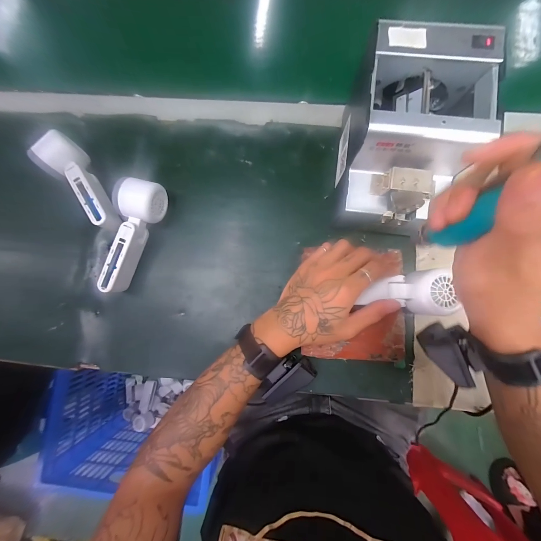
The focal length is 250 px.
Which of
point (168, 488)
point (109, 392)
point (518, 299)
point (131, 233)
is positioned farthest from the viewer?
point (109, 392)

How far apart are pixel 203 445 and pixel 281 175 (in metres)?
0.38

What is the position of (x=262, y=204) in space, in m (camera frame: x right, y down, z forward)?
(-0.013, -0.104, 0.383)

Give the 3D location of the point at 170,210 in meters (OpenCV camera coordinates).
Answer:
(-0.155, -0.092, 0.380)

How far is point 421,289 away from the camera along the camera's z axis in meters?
0.29

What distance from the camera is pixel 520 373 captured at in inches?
7.74

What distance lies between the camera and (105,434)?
2.723 ft

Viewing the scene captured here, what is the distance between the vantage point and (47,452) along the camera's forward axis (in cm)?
65.1

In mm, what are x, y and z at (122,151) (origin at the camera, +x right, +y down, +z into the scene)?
(-239, -192, 397)

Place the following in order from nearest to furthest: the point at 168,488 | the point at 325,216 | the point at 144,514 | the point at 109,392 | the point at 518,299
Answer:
the point at 518,299 < the point at 144,514 < the point at 168,488 < the point at 325,216 < the point at 109,392

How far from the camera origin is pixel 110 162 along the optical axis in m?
0.39

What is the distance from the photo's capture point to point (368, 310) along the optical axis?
283mm

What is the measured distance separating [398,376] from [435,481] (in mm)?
770

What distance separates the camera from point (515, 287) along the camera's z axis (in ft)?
0.53

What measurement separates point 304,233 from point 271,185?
91mm

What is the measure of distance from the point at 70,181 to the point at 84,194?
1.17 inches

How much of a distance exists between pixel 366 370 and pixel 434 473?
2.602 feet

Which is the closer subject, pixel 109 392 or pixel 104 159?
pixel 104 159

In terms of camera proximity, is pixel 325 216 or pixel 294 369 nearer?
pixel 294 369

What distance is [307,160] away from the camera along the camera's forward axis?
0.39m

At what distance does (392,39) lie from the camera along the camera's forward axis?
240 mm

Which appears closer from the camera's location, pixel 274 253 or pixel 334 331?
pixel 334 331

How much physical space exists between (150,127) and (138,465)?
0.47 m
